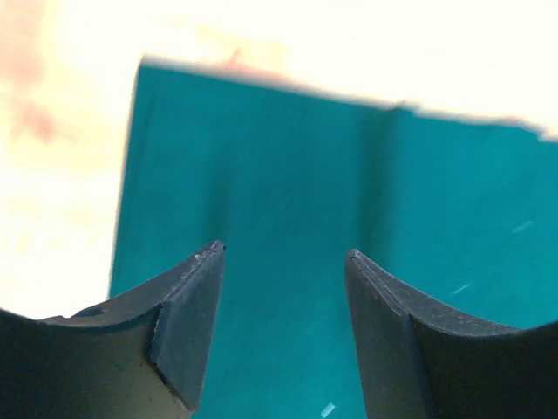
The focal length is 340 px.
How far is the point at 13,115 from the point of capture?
0.246 metres

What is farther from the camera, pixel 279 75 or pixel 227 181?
pixel 279 75

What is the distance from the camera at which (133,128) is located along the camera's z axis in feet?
0.880

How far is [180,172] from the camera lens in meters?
0.275

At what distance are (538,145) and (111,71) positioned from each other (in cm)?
41.6

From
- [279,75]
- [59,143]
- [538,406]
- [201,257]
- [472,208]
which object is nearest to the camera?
[538,406]

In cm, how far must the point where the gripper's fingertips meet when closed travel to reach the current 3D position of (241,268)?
14.0

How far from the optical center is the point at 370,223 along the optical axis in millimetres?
316

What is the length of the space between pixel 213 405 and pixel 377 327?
224 millimetres

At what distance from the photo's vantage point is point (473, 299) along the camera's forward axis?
325 millimetres

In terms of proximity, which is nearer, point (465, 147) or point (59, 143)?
point (59, 143)

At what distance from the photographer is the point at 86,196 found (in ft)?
0.837

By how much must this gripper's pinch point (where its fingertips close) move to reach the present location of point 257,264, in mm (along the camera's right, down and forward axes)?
(-22, 25, 137)

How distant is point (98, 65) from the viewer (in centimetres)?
26.6

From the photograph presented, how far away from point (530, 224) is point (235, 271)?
0.984 feet

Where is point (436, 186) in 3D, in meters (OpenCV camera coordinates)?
(0.146, -0.025, 0.326)

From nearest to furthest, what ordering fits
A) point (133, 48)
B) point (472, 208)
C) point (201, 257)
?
point (201, 257), point (133, 48), point (472, 208)

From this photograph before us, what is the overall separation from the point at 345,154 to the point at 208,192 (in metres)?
0.130

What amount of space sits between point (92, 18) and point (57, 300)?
21.9cm

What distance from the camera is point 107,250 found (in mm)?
256

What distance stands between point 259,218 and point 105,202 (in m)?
0.120

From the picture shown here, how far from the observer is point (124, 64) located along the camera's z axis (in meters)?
0.271

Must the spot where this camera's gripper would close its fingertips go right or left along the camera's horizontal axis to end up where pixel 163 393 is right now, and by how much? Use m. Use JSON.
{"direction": "left", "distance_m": 0.028}

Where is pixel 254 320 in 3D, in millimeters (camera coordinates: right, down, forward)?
(-25, 89, 281)

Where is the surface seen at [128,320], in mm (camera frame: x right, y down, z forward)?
(-31, 21, 67)

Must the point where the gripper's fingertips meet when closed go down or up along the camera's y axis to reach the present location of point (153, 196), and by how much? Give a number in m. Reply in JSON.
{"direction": "up", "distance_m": 0.031}

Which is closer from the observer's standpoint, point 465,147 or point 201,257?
point 201,257
